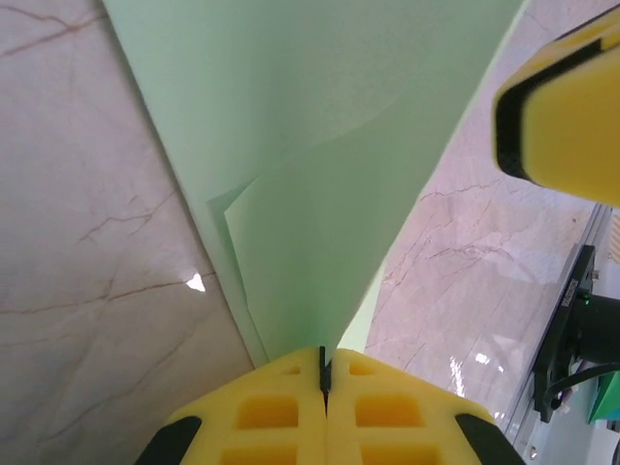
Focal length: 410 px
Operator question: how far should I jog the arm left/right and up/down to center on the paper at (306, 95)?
4 millimetres left and 57 millimetres up.

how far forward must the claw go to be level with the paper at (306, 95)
The paper at (306, 95) is 27 millimetres ahead.

